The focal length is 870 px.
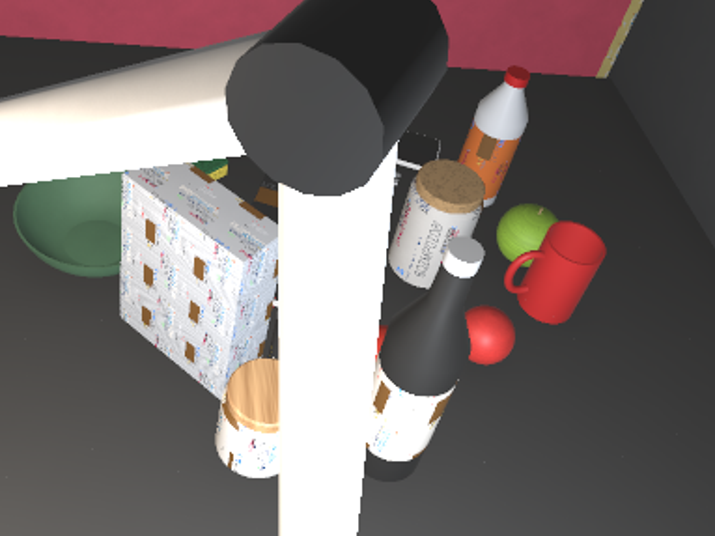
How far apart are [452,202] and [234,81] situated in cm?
70.6

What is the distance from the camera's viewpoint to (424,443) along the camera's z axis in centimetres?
85.2

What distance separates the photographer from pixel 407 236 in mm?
1028

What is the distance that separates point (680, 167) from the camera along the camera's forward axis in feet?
4.314

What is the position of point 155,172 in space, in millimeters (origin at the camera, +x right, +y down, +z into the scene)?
(-191, -90, 809)

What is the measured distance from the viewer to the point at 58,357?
90.3cm

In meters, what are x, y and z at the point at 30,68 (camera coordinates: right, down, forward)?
(-0.470, -0.287, 1.213)

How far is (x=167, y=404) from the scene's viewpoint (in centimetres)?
89.3

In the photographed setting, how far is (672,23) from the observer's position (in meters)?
1.330

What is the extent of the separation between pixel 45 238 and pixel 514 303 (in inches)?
22.43

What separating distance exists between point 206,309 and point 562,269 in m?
0.424

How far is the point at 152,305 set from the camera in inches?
35.23

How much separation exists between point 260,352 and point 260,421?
0.448ft

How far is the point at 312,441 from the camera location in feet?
1.369

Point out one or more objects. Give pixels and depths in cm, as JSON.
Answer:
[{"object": "jar", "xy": [435, 219], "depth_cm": 98.7}, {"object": "bottle", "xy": [497, 131], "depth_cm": 110.4}, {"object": "ball", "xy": [490, 335], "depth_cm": 96.6}]
